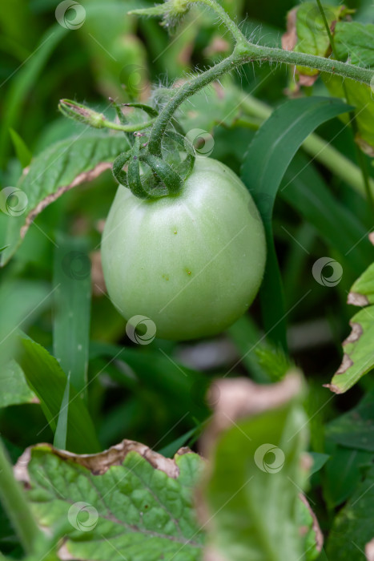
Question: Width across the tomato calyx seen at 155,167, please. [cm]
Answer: 2.8 centimetres

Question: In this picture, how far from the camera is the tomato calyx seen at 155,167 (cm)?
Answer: 31.2 centimetres

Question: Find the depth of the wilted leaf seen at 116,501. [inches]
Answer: 11.2 inches

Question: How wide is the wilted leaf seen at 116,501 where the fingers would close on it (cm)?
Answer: 3.5 centimetres

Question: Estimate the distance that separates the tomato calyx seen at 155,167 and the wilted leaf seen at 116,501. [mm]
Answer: 107 millimetres

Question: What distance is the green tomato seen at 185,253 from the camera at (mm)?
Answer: 311 millimetres

